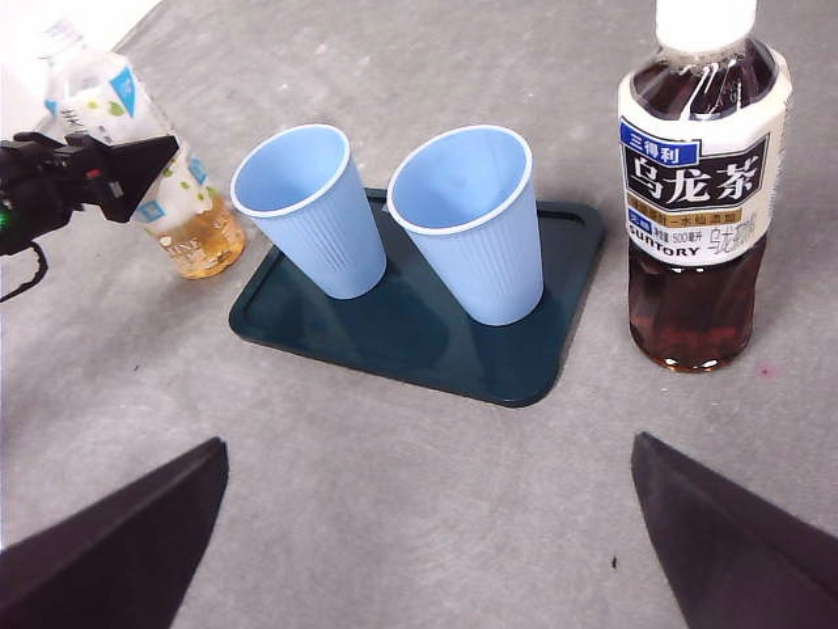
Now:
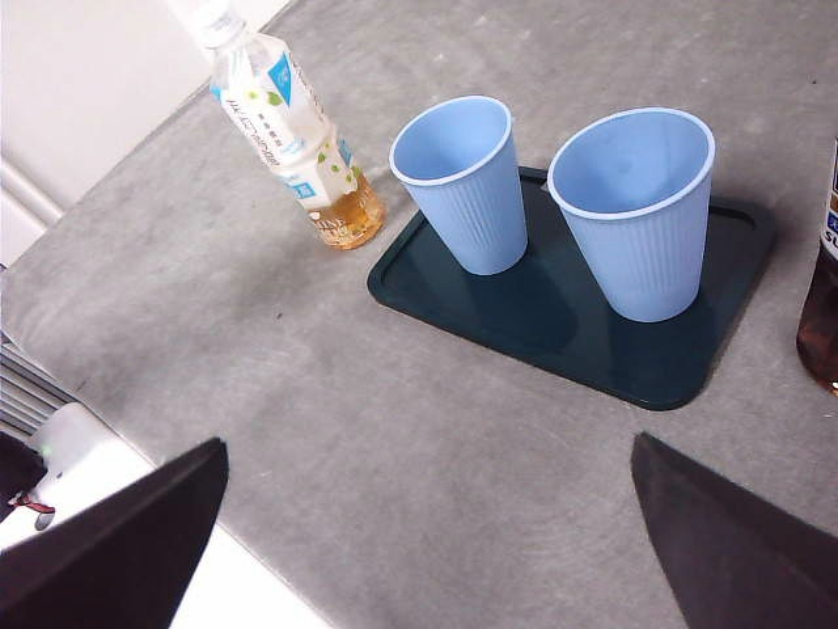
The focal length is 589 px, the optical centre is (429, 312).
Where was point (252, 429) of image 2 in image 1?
hidden
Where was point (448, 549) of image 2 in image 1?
[336, 582]
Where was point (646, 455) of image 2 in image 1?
on the gripper
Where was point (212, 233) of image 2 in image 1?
[54, 289]
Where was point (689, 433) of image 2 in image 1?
[549, 423]
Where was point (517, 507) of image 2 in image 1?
[400, 525]
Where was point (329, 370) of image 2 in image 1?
[196, 417]
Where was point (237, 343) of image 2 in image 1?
[92, 404]
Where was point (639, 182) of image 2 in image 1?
[476, 195]
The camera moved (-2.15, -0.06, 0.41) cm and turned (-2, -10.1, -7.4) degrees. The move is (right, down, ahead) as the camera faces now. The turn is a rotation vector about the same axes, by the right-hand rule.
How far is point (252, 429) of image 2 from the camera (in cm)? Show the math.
Same point in image 1: hidden, so can't triangulate
Estimated depth ≈ 44.7 cm
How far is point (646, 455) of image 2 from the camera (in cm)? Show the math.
Same point in image 1: it moves with the camera, so can't triangulate
Estimated depth ≈ 11.4 cm
